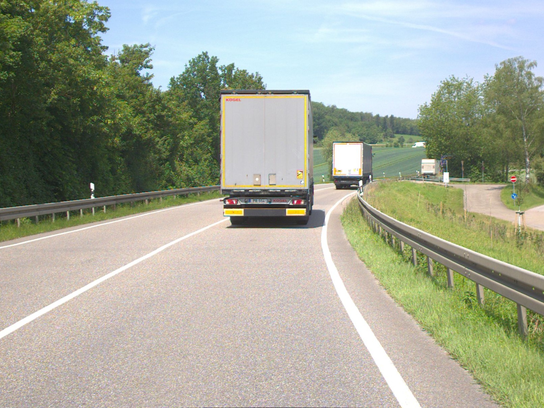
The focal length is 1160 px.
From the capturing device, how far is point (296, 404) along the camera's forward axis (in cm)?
797

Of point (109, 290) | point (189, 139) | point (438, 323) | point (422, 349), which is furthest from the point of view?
point (189, 139)

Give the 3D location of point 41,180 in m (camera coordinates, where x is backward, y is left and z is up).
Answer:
(-44.32, 8.77, 0.88)

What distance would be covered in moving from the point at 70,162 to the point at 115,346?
3794cm

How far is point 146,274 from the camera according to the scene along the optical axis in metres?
18.1

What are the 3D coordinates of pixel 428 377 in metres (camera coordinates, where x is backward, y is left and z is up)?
(-8.96, -1.20, -1.33)

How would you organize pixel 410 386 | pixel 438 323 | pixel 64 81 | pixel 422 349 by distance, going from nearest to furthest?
pixel 410 386 → pixel 422 349 → pixel 438 323 → pixel 64 81

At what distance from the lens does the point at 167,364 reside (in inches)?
373

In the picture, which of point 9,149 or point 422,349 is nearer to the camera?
point 422,349

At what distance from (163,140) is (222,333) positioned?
5346cm

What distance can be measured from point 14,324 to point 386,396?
17.2 ft

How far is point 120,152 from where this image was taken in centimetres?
6013

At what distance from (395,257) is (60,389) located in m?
11.6

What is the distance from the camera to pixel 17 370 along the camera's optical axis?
30.5 feet

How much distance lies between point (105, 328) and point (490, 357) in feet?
14.0

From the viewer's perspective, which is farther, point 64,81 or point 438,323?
point 64,81

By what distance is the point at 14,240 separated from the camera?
27.1 m

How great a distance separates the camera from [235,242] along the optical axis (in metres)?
25.7

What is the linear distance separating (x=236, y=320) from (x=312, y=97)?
20.3 metres

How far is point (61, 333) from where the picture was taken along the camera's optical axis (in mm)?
11337

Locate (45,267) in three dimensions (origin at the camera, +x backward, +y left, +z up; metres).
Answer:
(-19.20, 3.73, -1.04)

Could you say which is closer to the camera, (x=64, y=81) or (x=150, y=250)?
(x=150, y=250)

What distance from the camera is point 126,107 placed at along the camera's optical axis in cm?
5592
